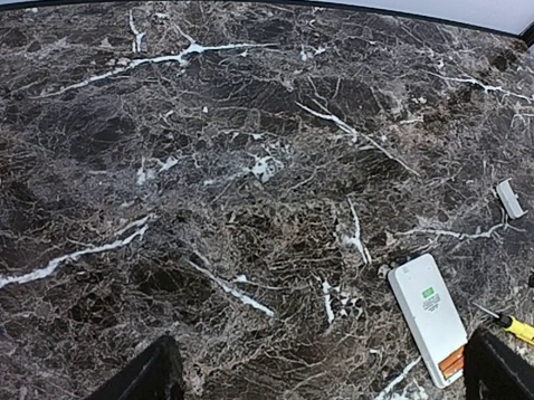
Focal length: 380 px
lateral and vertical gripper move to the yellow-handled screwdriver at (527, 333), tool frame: Right by 0.25 meters; down by 0.27 meters
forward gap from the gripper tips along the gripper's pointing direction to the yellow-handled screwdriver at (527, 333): 0.20 meters
